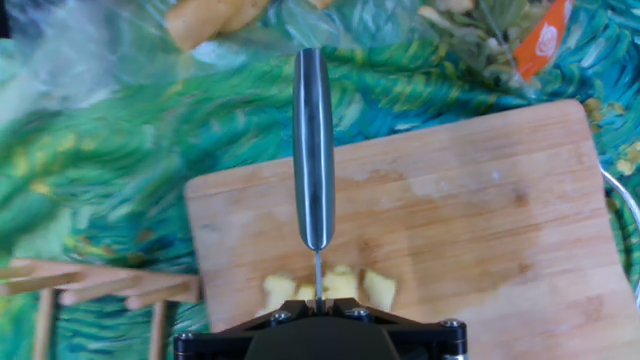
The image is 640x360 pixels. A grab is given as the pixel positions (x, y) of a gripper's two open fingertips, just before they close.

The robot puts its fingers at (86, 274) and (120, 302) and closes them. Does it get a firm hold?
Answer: No

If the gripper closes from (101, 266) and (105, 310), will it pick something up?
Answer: Yes

